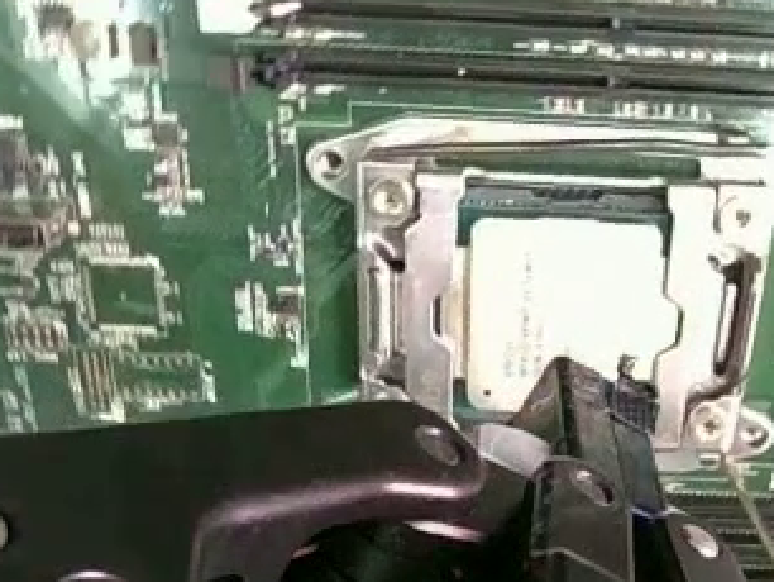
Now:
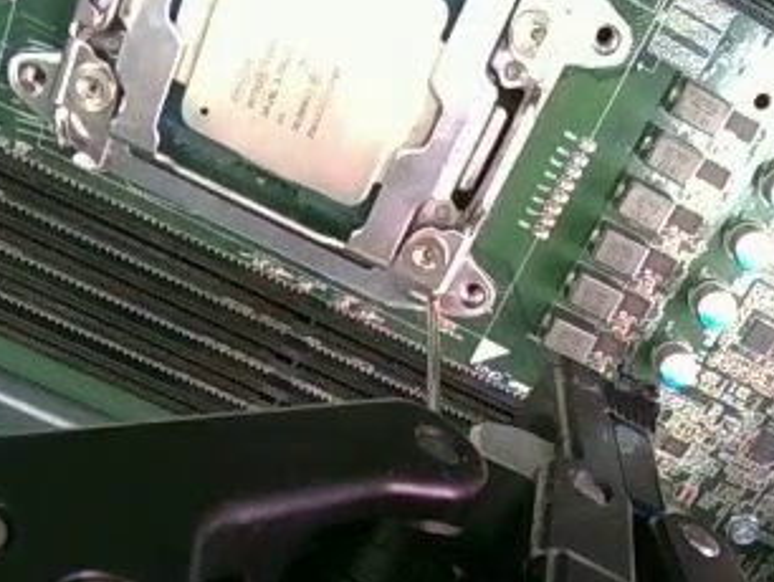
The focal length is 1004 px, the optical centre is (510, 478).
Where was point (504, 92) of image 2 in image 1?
[727, 270]
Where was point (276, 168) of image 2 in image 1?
hidden
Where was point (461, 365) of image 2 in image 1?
[763, 494]
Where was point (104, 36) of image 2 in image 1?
[389, 369]
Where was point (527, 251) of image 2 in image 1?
out of view
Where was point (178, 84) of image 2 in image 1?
[459, 380]
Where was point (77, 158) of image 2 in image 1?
hidden
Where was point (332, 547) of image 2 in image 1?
on the gripper
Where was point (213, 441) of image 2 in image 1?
on the gripper
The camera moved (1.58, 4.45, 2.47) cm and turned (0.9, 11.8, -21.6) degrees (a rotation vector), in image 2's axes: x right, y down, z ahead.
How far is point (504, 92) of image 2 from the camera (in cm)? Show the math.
Match in image 1: (727, 270)
Lens distortion: small
Without the rotation = (727, 270) rotated by (-0.9, -11.8, 21.6) degrees = (577, 345)
Disparity in y = 345 − 92 = 253 px
Pixels from centre = 345 − 478 = -133 px
Depth = (focal length × move down − pixels from centre × move ahead) / disparity = (1004 × 4.45 − (-133) × 2.47) / 253 = (4467.8 − (-328.51)) / 253 = 4796.31 / 253 = 19.0 cm
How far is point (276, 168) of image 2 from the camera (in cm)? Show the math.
Match in image 1: hidden, so can't triangulate
Estimated depth ≈ 19.0 cm
